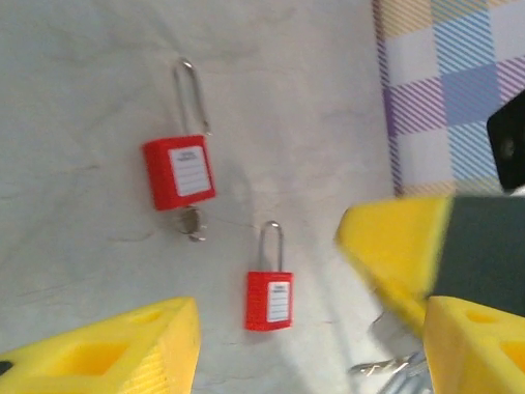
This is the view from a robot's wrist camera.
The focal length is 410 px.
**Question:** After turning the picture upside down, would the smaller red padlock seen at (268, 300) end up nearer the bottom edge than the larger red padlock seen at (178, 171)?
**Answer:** no

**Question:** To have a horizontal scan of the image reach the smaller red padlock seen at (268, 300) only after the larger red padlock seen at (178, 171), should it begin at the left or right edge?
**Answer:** left

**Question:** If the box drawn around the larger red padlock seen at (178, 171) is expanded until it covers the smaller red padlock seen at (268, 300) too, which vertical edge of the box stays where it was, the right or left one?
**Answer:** left

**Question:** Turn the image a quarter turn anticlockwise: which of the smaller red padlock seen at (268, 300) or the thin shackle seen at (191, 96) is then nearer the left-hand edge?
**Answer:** the thin shackle

